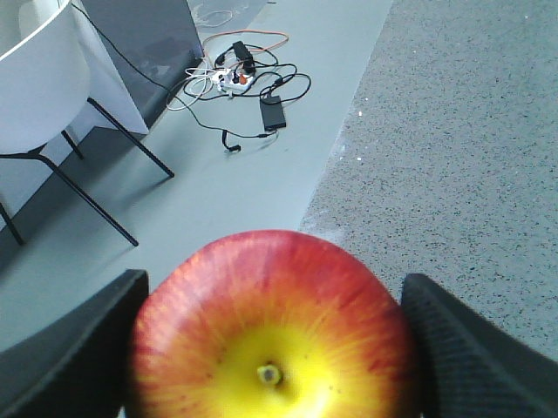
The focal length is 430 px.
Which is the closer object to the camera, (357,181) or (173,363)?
(173,363)

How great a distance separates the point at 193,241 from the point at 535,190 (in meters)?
1.280

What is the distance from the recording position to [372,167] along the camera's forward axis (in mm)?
543

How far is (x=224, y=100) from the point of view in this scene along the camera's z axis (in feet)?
6.961

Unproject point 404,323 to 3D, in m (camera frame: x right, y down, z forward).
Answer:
(0.029, 0.029, 0.099)

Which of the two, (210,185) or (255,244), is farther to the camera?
(210,185)

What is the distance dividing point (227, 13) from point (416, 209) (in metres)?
2.534

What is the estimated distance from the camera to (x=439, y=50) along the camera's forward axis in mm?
680

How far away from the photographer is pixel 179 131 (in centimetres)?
202.8

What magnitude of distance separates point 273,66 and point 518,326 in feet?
6.638

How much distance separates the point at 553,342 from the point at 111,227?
5.273 feet

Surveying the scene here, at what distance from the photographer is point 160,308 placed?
98 millimetres

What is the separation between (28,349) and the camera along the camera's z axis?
0.079 m

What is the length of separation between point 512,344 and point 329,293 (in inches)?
1.42

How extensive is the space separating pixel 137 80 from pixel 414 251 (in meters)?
1.790

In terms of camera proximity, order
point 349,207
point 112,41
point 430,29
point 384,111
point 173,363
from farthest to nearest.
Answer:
point 112,41
point 430,29
point 384,111
point 349,207
point 173,363

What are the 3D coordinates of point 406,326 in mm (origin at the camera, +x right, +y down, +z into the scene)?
(29, 30, 99)

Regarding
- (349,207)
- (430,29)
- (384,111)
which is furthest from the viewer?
(430,29)

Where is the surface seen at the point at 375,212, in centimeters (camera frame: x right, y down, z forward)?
(11.3, 2.0, 49.7)

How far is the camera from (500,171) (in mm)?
508

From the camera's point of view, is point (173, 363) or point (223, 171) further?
point (223, 171)

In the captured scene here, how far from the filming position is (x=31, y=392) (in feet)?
0.216

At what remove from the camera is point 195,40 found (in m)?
2.312
